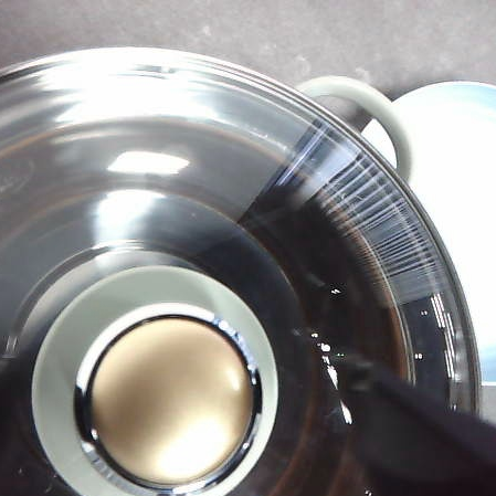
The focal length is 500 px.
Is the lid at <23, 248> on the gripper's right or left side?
Left.
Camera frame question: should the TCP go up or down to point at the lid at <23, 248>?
Up.
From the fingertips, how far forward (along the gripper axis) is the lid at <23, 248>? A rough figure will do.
51mm.
